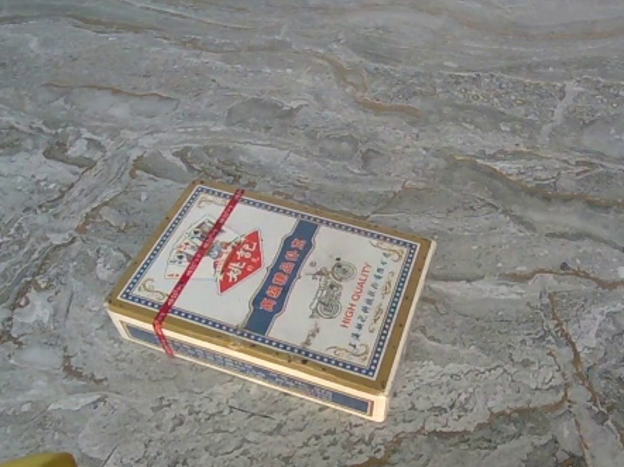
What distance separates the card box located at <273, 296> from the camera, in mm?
It's about 167 mm away.

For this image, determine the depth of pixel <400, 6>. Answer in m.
Somewhere near 0.319 m.

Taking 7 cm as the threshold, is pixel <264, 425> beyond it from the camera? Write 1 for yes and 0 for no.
1

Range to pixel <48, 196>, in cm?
That's 22.4 cm.

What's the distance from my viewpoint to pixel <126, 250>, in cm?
I'd estimate 20.5 cm.

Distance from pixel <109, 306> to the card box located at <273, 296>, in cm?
Roughly 4.9 cm.

